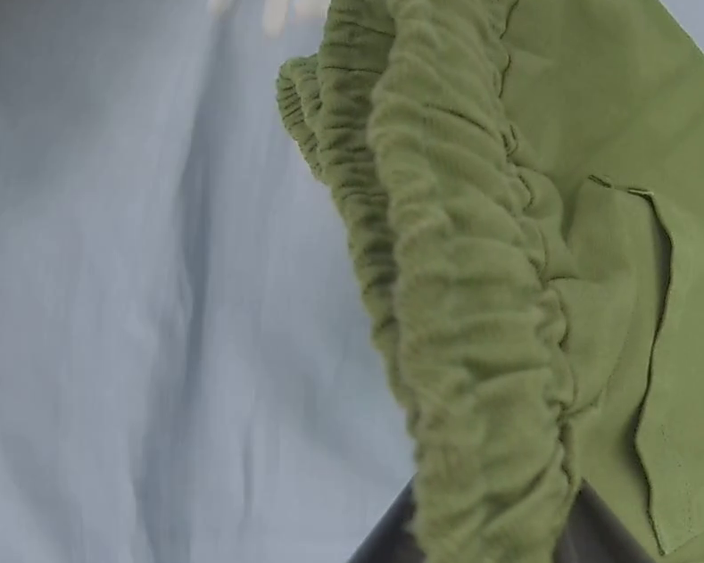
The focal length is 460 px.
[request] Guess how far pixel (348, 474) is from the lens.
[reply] 16.6cm, roughly.
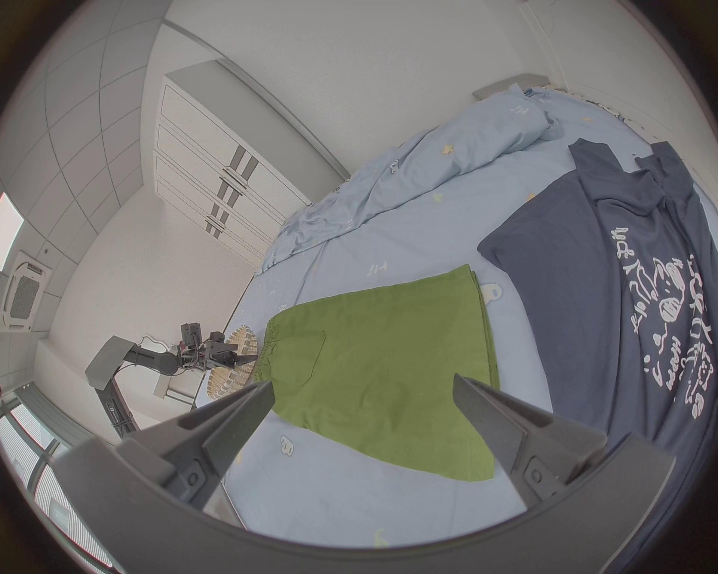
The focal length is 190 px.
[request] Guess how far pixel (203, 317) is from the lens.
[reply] 244.8cm, roughly.
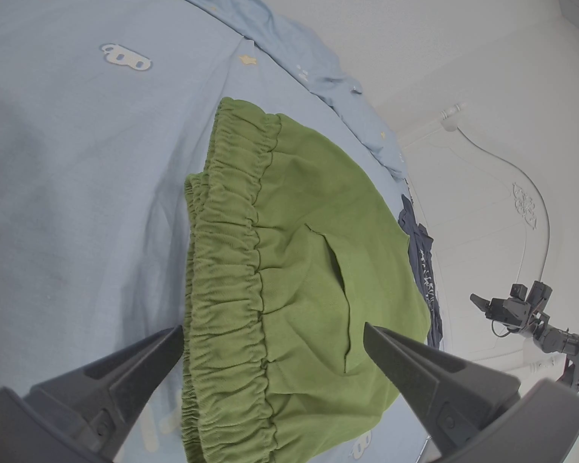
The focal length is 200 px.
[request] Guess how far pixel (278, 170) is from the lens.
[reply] 10.5cm, roughly.
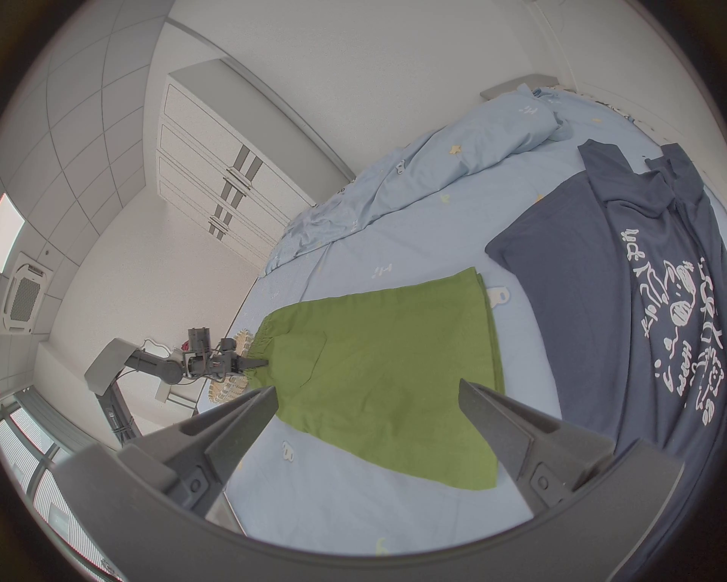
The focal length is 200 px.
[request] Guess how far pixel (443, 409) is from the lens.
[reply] 17.3cm, roughly.
